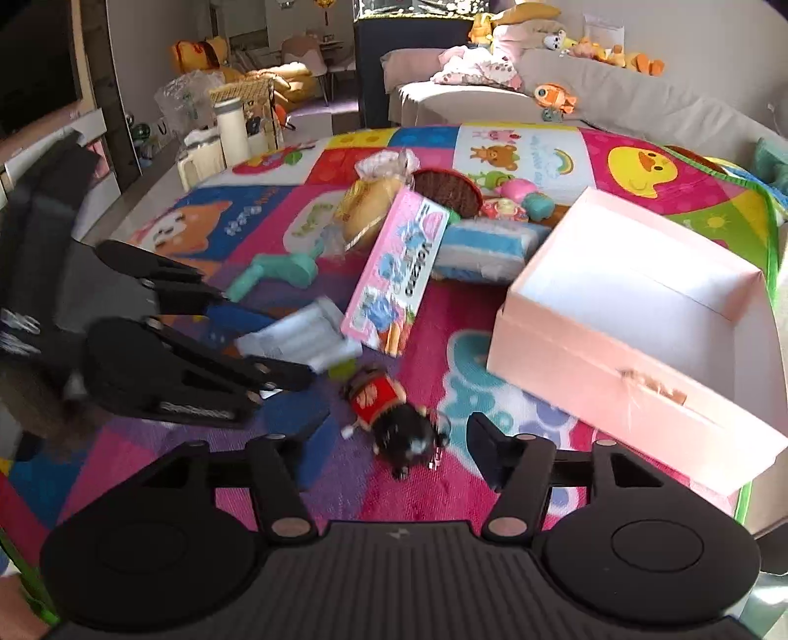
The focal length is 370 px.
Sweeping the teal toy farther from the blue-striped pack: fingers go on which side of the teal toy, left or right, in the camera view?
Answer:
right
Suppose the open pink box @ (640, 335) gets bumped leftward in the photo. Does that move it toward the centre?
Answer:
yes
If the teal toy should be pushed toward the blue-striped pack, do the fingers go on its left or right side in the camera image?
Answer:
left
